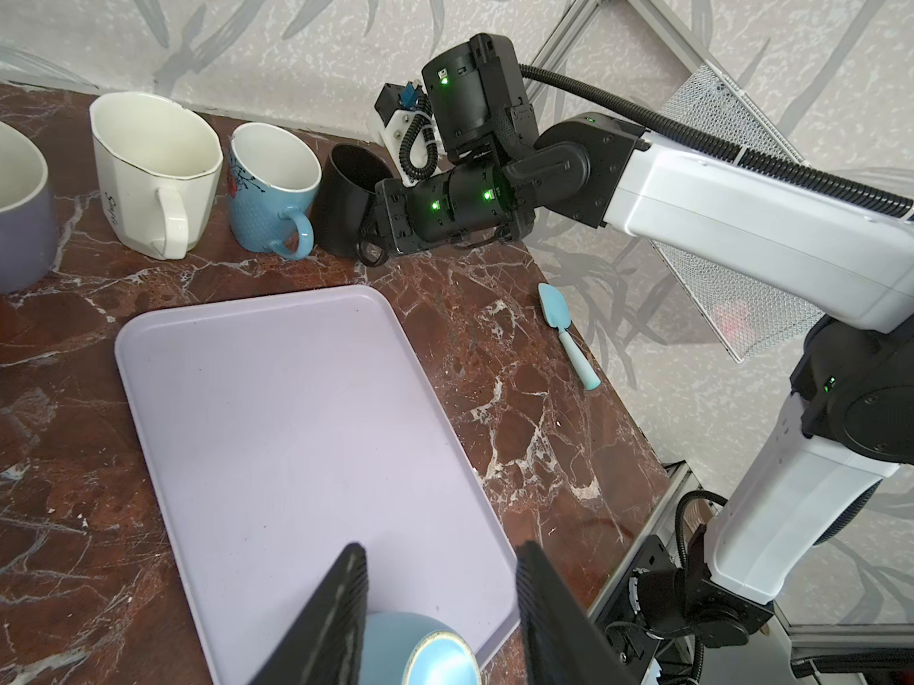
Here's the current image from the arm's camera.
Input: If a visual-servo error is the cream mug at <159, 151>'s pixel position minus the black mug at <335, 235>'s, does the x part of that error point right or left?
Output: Left.
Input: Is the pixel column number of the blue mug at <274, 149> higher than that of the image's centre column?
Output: No.
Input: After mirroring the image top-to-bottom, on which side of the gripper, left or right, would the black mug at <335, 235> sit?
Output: Left.
